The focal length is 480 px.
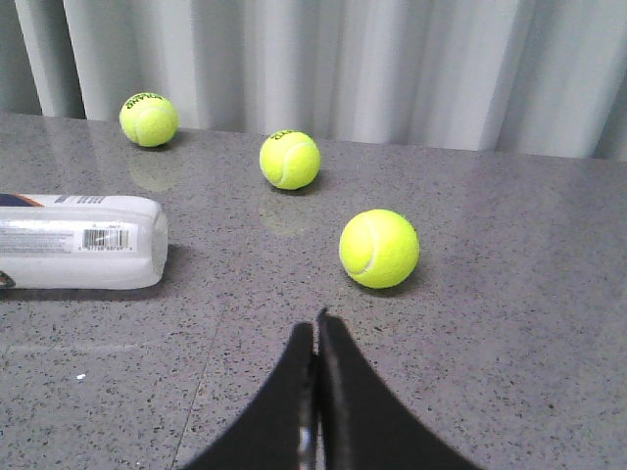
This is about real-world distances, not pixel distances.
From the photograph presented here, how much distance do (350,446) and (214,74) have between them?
642mm

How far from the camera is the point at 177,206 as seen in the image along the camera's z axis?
0.509 metres

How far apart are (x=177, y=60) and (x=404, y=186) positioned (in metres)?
0.341

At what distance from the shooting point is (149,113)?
0.582 meters

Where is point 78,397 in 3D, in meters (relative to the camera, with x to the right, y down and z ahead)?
(-0.148, 0.111, 0.311)

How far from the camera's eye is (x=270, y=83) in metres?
0.650

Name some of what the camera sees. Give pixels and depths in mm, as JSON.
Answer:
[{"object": "ball", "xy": [378, 247], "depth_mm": 378}]

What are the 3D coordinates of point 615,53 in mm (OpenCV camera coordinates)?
(376, -210, 599)

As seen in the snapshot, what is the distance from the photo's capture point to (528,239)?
0.491 m

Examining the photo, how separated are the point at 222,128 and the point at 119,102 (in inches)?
5.88

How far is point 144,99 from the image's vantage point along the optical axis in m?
0.589

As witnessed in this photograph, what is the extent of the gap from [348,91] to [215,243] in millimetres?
318

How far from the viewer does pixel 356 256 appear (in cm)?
38.8

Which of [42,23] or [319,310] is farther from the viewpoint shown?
[42,23]

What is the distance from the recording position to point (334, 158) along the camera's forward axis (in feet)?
2.066

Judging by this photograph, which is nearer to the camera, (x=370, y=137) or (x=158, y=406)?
(x=158, y=406)

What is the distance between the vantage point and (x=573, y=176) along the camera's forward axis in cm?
62.0

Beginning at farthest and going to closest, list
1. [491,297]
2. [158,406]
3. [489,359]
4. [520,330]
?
[491,297] > [520,330] > [489,359] > [158,406]
